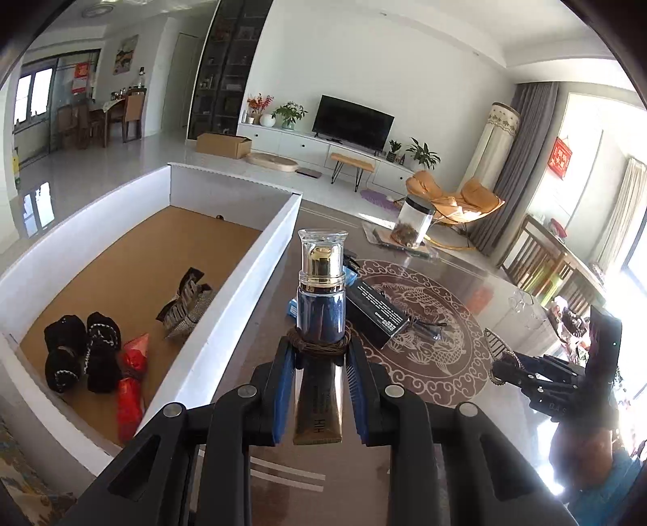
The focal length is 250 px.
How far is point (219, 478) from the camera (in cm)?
4.3
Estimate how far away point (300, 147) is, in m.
2.664
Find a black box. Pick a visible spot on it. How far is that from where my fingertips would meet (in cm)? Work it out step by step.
Where the fingertips would meet: pixel (316, 346), depth ≈ 13.1 cm
Black box: pixel (371, 313), depth ≈ 35.3 cm
Forward = object depth - fingertip depth = 35.3 - 13.1 = 22.2 cm
Right of the fingertips ≈ 8.0 cm
Down from the fingertips ≈ 1.2 cm
Straight-line distance = sqrt(forward^2 + right^2 + down^2) = sqrt(22.2^2 + 8.0^2 + 1.2^2) = 23.6 cm
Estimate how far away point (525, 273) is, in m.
1.808
